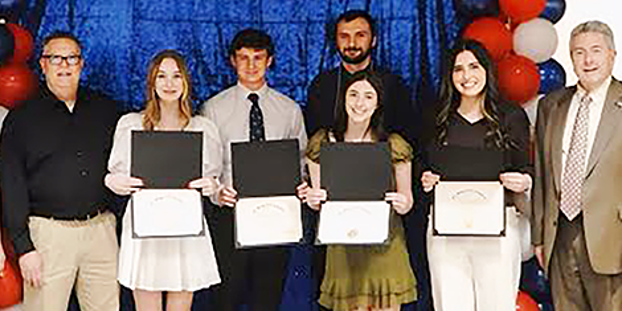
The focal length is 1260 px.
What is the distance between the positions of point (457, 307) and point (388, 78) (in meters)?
1.12

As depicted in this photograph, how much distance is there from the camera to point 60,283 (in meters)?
5.15

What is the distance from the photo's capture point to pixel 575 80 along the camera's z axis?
6.06 m

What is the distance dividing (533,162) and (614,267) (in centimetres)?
55

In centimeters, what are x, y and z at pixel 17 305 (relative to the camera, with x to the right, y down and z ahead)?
(-125, 64, 529)

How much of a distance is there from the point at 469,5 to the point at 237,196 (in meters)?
1.37

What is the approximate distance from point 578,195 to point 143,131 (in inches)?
68.0

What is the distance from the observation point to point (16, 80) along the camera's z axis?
5.29 metres

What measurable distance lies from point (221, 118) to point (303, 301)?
1.12 m

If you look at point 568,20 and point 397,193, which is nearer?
point 397,193

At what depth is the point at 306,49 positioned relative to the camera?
5.90m

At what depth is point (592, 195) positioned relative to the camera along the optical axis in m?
4.90

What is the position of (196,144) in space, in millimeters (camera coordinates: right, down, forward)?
(-458, -42, 5018)

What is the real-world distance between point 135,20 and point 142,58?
180mm

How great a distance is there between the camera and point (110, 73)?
228 inches

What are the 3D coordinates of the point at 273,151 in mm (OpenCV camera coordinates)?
(-151, -16, 5040)

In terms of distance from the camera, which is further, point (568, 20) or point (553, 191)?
point (568, 20)

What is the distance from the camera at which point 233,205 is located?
516cm

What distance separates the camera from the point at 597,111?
4947 millimetres

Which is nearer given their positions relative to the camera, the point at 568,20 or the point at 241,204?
the point at 241,204

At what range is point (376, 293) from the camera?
5119mm
